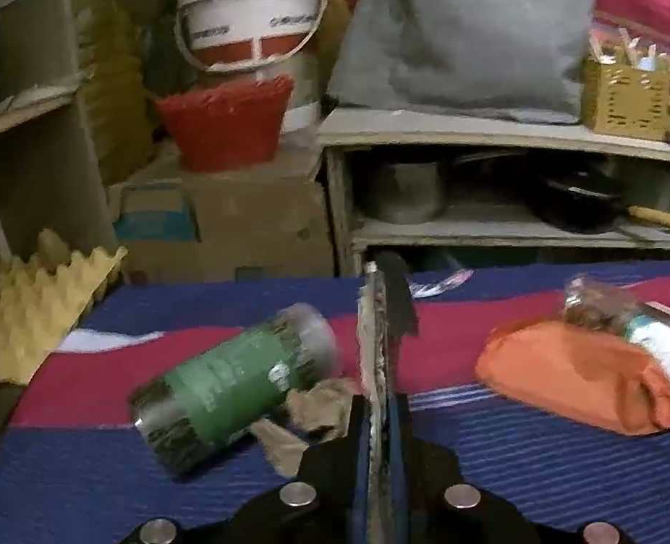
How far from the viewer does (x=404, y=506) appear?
0.07 metres

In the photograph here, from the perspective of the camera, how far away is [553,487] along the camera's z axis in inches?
8.05

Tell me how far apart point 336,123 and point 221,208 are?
0.26 m

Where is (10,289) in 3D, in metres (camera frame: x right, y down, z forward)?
(-0.524, 0.018, 0.580)

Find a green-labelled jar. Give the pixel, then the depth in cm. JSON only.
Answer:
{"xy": [234, 389], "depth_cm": 24.1}

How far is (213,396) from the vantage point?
0.771 feet

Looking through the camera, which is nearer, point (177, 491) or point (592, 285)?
point (177, 491)

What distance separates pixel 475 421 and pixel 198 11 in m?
0.85

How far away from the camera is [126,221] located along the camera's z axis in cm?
65.8

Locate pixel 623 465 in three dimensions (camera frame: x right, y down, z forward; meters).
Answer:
(0.168, 0.113, 0.205)

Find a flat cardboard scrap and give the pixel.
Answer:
(375,360)

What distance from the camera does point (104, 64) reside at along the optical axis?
0.65m

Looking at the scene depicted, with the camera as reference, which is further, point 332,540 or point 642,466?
point 642,466

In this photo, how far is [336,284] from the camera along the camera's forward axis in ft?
1.27

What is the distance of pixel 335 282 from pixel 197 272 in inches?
14.00

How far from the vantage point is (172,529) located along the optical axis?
0.207ft

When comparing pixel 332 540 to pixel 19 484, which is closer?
pixel 332 540

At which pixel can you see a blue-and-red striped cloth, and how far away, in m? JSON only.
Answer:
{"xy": [147, 490], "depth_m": 0.230}

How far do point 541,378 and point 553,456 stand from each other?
0.06 metres

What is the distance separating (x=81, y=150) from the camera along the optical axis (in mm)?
577
